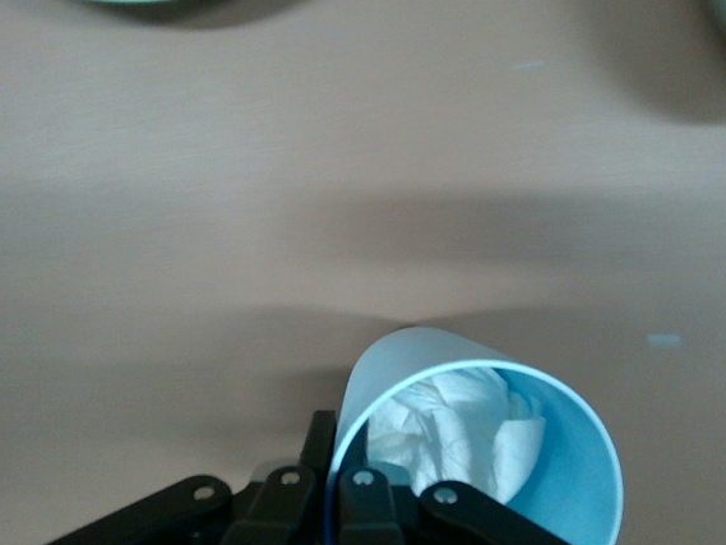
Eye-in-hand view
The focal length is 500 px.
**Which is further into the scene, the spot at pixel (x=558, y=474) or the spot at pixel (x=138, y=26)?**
spot at pixel (x=138, y=26)

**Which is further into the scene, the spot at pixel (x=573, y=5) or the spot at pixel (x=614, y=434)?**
spot at pixel (x=614, y=434)

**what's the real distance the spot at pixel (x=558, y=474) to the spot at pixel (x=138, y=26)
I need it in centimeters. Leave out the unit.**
22.5

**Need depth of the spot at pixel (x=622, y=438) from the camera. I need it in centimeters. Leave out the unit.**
22.6

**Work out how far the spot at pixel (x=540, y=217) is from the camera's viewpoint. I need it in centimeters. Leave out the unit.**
20.8

